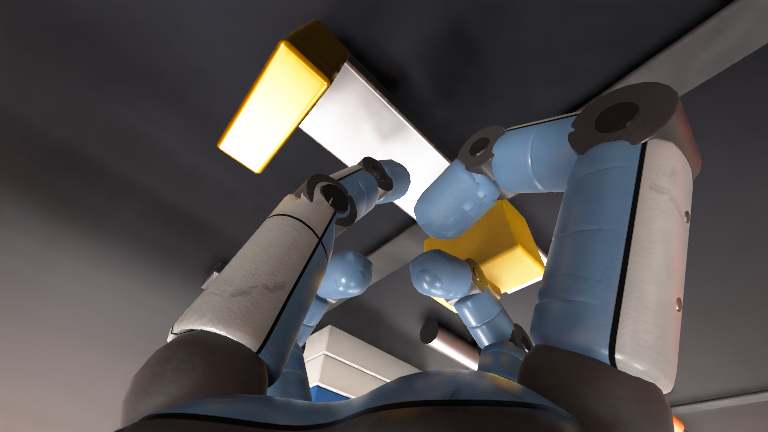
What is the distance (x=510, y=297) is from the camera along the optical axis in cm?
24.0

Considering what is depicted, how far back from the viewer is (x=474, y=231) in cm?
15.5

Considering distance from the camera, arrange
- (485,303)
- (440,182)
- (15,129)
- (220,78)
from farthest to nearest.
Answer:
1. (15,129)
2. (220,78)
3. (485,303)
4. (440,182)

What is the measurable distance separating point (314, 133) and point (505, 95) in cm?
9.2

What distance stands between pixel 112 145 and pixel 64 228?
0.11 metres

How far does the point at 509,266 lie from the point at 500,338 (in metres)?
0.03

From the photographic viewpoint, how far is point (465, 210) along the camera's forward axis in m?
0.09

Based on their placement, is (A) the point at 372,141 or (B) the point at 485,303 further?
(A) the point at 372,141

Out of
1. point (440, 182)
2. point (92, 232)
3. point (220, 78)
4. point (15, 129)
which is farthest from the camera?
point (92, 232)

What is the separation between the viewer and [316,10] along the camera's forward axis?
0.404ft

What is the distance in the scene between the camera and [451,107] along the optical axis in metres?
0.14

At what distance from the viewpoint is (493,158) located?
81 millimetres

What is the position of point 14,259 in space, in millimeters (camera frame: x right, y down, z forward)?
(-313, 37, 255)

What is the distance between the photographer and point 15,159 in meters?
0.18

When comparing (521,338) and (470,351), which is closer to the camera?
(521,338)

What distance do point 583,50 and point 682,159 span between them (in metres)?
0.10

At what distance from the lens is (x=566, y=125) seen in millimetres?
66

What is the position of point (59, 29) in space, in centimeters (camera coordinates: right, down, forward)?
(-14.6, -8.4, 13.5)

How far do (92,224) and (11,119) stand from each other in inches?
3.13

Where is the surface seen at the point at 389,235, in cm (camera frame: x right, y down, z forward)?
(0.4, 1.3, 20.5)

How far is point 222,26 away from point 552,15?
0.448ft

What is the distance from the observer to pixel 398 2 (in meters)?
0.12

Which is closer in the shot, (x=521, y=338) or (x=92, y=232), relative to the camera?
(x=521, y=338)
